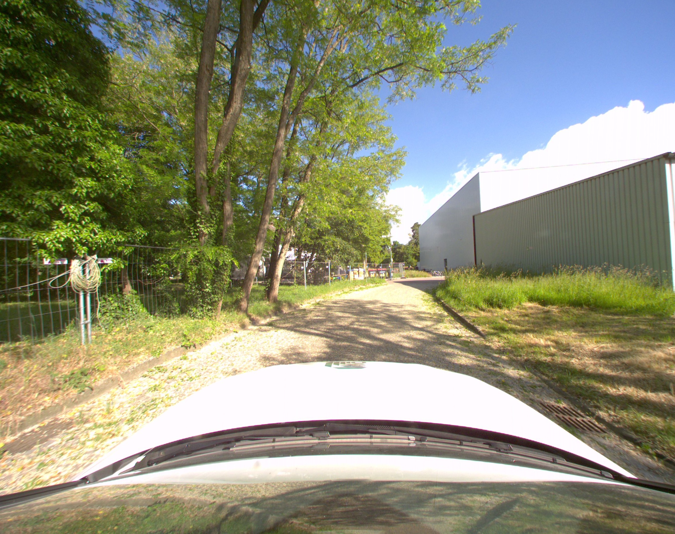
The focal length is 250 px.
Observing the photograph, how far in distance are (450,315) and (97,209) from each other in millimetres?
8909

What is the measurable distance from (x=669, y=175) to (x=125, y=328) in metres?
15.2

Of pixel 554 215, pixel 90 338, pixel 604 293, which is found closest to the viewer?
pixel 90 338

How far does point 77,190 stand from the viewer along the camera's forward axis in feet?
14.4

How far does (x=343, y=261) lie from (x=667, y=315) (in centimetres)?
1546

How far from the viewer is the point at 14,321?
873cm

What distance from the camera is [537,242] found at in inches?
533

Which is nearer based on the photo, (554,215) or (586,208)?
(586,208)

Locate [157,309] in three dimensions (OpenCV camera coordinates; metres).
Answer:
(-4.65, 1.09, 6.36)

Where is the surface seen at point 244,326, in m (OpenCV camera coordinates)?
(-2.76, 1.68, 7.09)

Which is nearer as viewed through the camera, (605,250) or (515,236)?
(605,250)

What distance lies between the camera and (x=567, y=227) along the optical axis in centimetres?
1141

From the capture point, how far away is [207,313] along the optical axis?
6.30 m

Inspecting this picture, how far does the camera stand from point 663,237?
7.69 m

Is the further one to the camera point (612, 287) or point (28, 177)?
point (612, 287)

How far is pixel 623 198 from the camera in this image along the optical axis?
8.87 meters

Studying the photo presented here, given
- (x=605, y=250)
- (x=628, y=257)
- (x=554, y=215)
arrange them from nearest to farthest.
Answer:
(x=628, y=257), (x=605, y=250), (x=554, y=215)

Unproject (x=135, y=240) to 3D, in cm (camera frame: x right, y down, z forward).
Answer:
(-415, -50, 507)

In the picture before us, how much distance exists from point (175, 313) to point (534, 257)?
1660 centimetres

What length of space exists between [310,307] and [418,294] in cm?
663

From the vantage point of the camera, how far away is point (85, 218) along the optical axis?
400 cm

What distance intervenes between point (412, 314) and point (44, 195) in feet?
27.7

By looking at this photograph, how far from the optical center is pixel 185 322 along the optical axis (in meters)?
5.97
